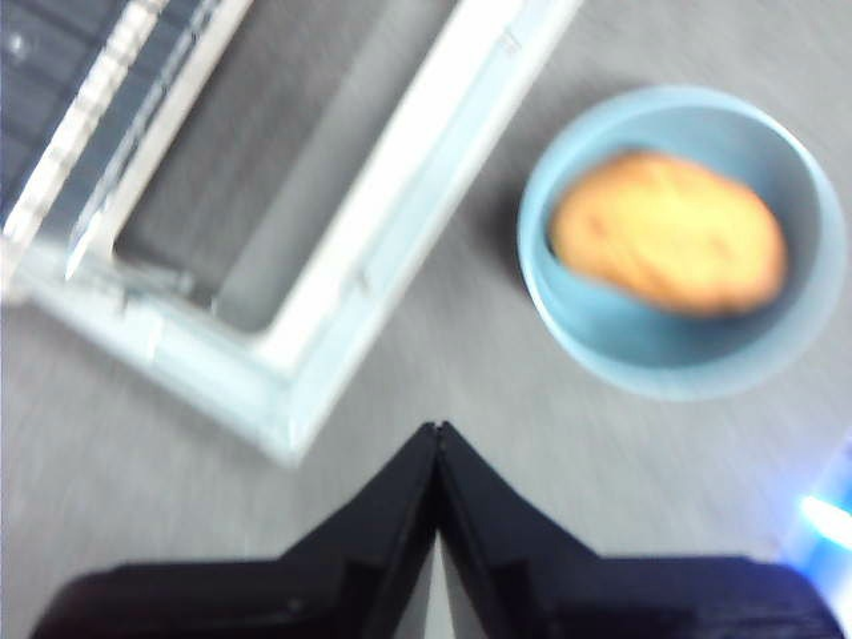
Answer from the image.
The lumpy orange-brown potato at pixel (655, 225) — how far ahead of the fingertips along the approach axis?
140 millimeters.

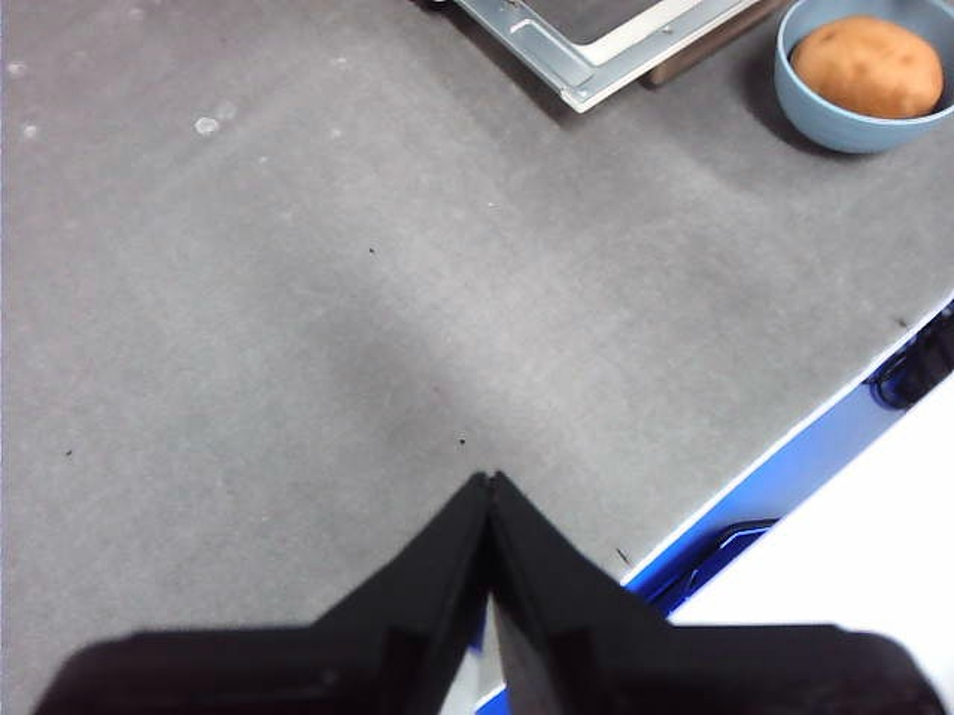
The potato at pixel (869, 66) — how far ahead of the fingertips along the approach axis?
348 millimeters.

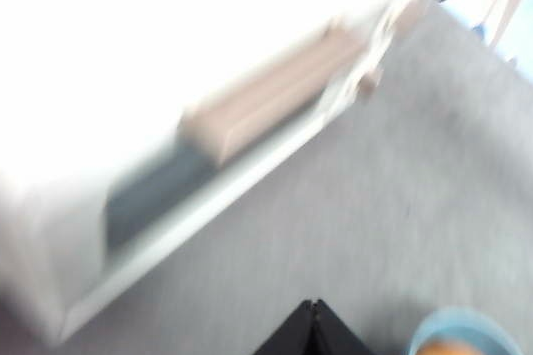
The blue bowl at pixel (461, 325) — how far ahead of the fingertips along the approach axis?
234 millimeters.

